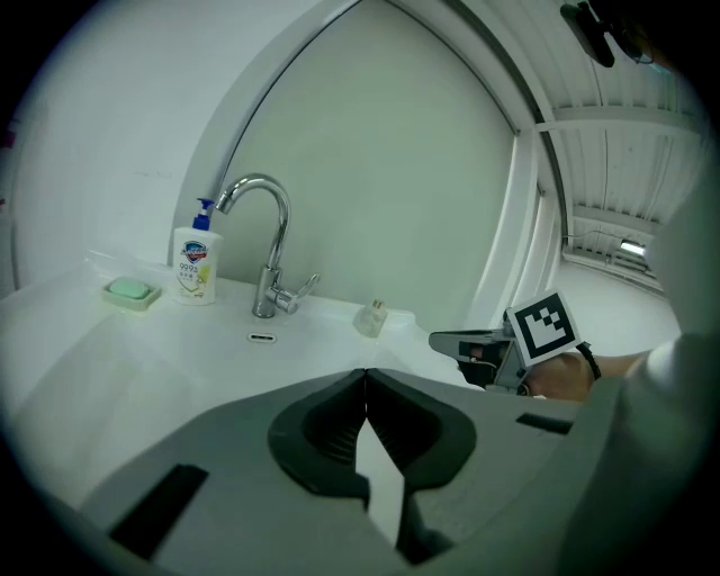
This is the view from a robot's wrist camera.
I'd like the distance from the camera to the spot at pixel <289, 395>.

~7.0 centimeters

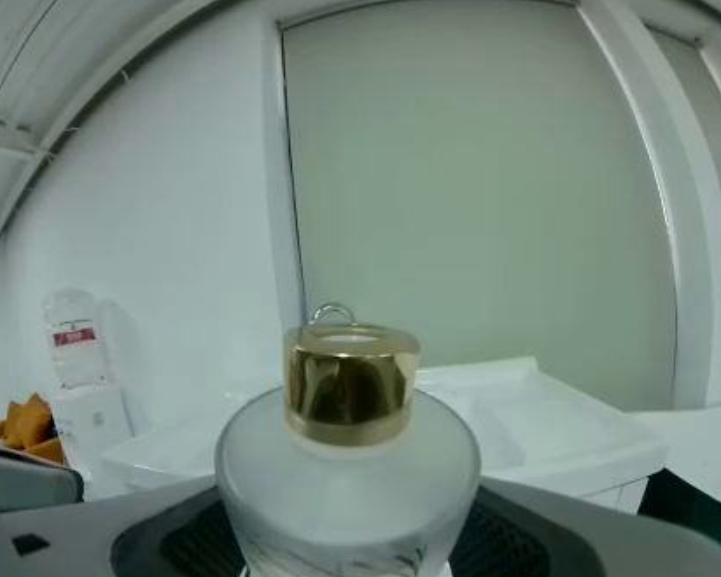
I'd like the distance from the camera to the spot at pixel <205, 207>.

~89.9 centimeters

